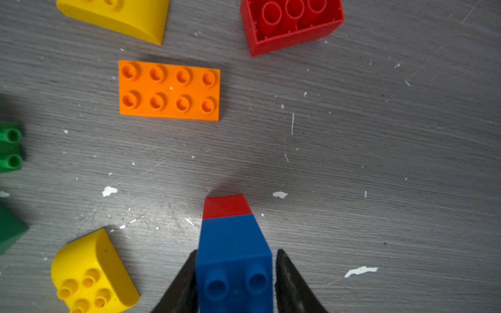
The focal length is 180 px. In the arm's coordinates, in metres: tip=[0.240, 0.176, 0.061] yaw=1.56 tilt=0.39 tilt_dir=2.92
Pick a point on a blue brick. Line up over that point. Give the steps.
Blue brick: pixel (230, 235)
Spot straight below the gripper: (242, 258)
Offset right in the picture: about -0.006 m
Offset up in the picture: about 0.018 m
Picture right, in the arm's axes = (cos(yaw), sin(yaw)) = (cos(1.56), sin(1.56)) = (0.011, 1.000)
Picture up, in the arm's axes = (-sin(yaw), cos(yaw)) = (-1.000, 0.011)
Move = offset right * picture right + offset up * picture up = -0.006 * (0.011, 1.000) + 0.018 * (-1.000, 0.011) = (-0.018, -0.006) m
Target = tip + move = (0.240, 0.176) + (-0.018, -0.006) = (0.222, 0.170) m
Length of the move = sqrt((-0.018)^2 + (-0.006)^2) = 0.019 m
Lined up to begin with (within 0.02 m)? 0.019 < 0.02, so yes
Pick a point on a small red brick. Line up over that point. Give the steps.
Small red brick: pixel (226, 206)
Spot straight below the gripper: (242, 258)
Offset right in the picture: about -0.008 m
Offset up in the picture: about 0.019 m
Picture right, in the arm's axes = (cos(yaw), sin(yaw)) = (cos(1.56), sin(1.56)) = (0.011, 1.000)
Picture up, in the arm's axes = (-sin(yaw), cos(yaw)) = (-1.000, 0.011)
Move = offset right * picture right + offset up * picture up = -0.008 * (0.011, 1.000) + 0.019 * (-1.000, 0.011) = (-0.019, -0.008) m
Target = tip + move = (0.240, 0.176) + (-0.019, -0.008) = (0.221, 0.168) m
Length of the move = sqrt((-0.019)^2 + (-0.008)^2) = 0.021 m
Lined up to begin with (within 0.02 m)? 0.021 >= 0.02, so no
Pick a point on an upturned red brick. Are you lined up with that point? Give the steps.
Upturned red brick: pixel (292, 24)
Spot straight below the gripper: (242, 258)
Offset right in the picture: about 0.036 m
Offset up in the picture: about 0.130 m
Picture right, in the arm's axes = (cos(yaw), sin(yaw)) = (cos(1.56), sin(1.56)) = (0.011, 1.000)
Picture up, in the arm's axes = (-sin(yaw), cos(yaw)) = (-1.000, 0.011)
Move = offset right * picture right + offset up * picture up = 0.036 * (0.011, 1.000) + 0.130 * (-1.000, 0.011) = (-0.130, 0.037) m
Target = tip + move = (0.240, 0.176) + (-0.130, 0.037) = (0.110, 0.213) m
Length of the move = sqrt((-0.130)^2 + 0.037^2) = 0.135 m
Lined up (within 0.02 m)? 0.135 >= 0.02, so no
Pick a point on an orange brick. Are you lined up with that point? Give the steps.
Orange brick: pixel (169, 90)
Spot straight below the gripper: (242, 258)
Offset right in the picture: about -0.043 m
Offset up in the picture: about 0.088 m
Picture right, in the arm's axes = (cos(yaw), sin(yaw)) = (cos(1.56), sin(1.56)) = (0.011, 1.000)
Picture up, in the arm's axes = (-sin(yaw), cos(yaw)) = (-1.000, 0.011)
Move = offset right * picture right + offset up * picture up = -0.043 * (0.011, 1.000) + 0.088 * (-1.000, 0.011) = (-0.088, -0.042) m
Target = tip + move = (0.240, 0.176) + (-0.088, -0.042) = (0.152, 0.134) m
Length of the move = sqrt((-0.088)^2 + (-0.042)^2) = 0.098 m
Lined up (within 0.02 m)? 0.098 >= 0.02, so no
